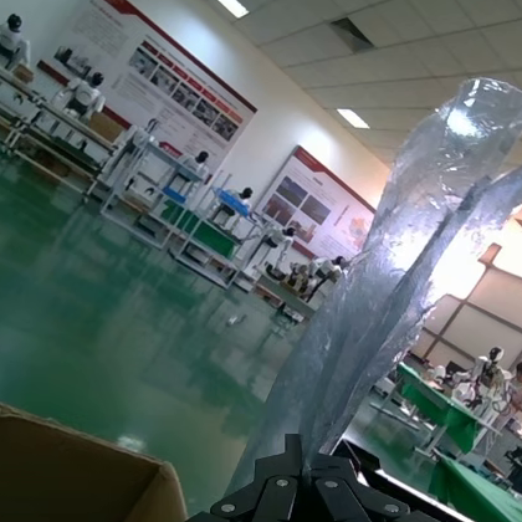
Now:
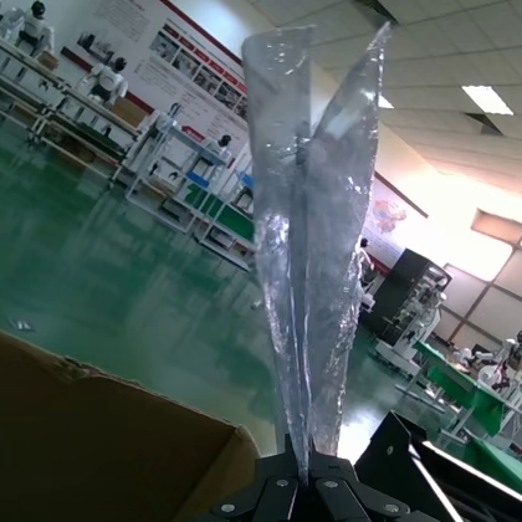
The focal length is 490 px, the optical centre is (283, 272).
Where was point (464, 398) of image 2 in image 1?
[437, 416]
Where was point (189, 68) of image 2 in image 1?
[167, 85]
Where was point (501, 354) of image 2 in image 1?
[474, 372]
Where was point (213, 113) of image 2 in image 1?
[191, 130]
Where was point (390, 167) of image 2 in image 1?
[365, 184]
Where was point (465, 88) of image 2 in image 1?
[438, 111]
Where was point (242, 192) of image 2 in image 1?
[219, 208]
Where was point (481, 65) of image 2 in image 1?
[453, 88]
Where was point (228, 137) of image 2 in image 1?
[205, 153]
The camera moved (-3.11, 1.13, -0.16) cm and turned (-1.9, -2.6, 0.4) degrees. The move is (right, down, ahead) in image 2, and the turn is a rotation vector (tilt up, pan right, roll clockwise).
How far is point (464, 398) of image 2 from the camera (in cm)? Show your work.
Match in image 1: (437, 416)
Lens distortion: small
With the camera's turn undone = (437, 416) rotated by (1.9, 2.6, -0.4) degrees = (461, 399)
Disparity in x = 461 - 464 = -3 px, too small to triangulate
Estimated depth ≈ 532.3 cm
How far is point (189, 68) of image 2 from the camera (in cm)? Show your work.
Match in image 1: (167, 85)
Lens distortion: small
With the camera's turn undone = (167, 85) rotated by (1.9, 2.6, -0.4) degrees = (188, 69)
Disparity in x = 188 - 189 = -1 px, too small to triangulate
Estimated depth ≈ 708.9 cm
